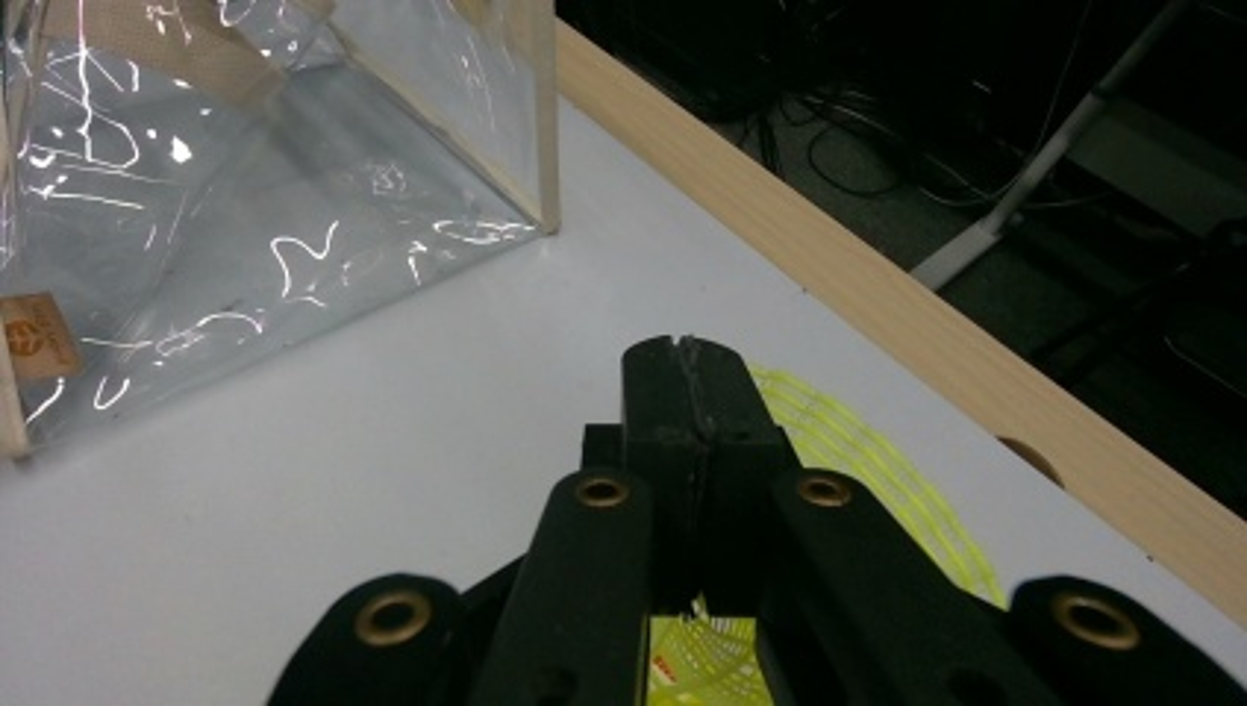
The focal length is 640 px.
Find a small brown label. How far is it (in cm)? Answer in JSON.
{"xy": [45, 357], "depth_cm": 23.2}
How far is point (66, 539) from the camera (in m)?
0.217
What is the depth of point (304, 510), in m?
0.237
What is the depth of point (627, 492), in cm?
7.3
